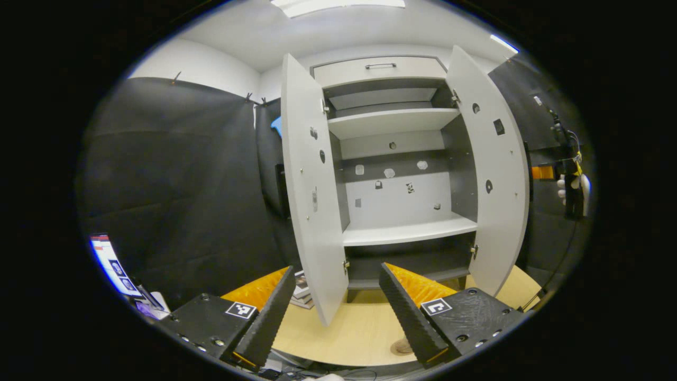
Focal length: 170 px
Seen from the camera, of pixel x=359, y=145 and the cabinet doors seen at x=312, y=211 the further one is pixel x=359, y=145.
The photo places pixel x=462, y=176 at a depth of 51.8 centimetres.
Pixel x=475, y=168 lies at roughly 40.3 centimetres from the camera.
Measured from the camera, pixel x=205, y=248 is 63.6 centimetres away.
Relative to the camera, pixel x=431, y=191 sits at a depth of 69.2 centimetres.
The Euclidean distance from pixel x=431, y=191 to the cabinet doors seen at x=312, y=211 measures 60.4 centimetres.
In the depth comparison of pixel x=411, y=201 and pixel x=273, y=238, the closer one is pixel x=411, y=201.
